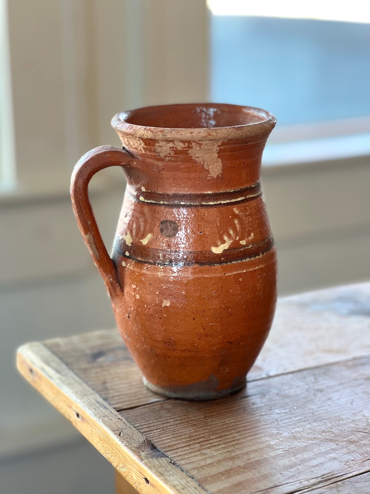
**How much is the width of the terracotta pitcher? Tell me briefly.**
The breadth of the terracotta pitcher is about 13 cm.

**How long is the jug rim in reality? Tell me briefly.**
At its longest, the jug rim measures roughly 13 cm.

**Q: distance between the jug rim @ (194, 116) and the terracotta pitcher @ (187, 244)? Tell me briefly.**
The Euclidean distance from the jug rim @ (194, 116) to the terracotta pitcher @ (187, 244) measures 13 cm.

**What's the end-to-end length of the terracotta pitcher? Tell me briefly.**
The overall length of the terracotta pitcher works out to 21 cm.

